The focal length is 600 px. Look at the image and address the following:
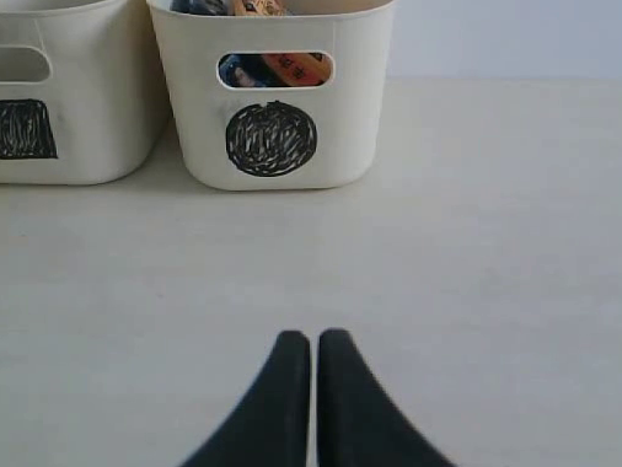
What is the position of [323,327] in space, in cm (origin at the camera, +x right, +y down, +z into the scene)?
(0.8, 5.7, 37.0)

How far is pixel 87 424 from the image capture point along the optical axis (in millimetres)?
319

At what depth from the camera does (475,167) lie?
0.514 m

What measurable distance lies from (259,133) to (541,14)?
35.6cm

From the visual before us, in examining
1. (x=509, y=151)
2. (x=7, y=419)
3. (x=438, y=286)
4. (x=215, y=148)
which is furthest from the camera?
(x=509, y=151)

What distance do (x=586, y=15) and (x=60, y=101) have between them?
0.510 meters

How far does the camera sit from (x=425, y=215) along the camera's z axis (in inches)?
18.12

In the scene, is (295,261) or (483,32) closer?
(295,261)

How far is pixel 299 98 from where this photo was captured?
1.401 feet

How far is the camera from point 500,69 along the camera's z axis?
2.149 ft

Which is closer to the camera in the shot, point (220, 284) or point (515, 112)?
point (220, 284)

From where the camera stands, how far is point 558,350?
353mm

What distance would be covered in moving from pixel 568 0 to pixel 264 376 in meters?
0.629

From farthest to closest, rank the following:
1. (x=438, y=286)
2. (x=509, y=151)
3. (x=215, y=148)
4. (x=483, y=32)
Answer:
(x=483, y=32)
(x=509, y=151)
(x=215, y=148)
(x=438, y=286)

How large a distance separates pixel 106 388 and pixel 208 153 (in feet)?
0.638

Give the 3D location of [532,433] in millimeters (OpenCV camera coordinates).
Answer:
(112, 101, 311)

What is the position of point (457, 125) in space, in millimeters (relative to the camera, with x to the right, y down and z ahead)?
(141, -103, 575)

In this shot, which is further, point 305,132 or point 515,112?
point 515,112

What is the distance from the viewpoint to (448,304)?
38.4 cm

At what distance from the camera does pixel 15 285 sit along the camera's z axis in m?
0.404

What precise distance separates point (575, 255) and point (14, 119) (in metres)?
0.413

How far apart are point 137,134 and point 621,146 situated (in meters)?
0.422

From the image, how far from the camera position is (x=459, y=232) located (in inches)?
17.40
